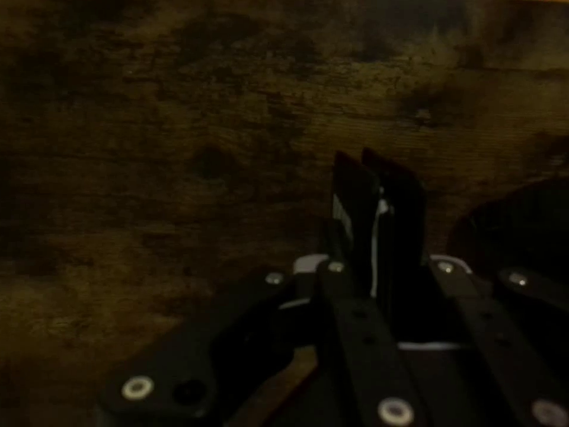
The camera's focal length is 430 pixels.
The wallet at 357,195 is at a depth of 150 mm.
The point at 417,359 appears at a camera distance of 91 mm.
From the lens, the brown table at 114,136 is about 319 mm away.
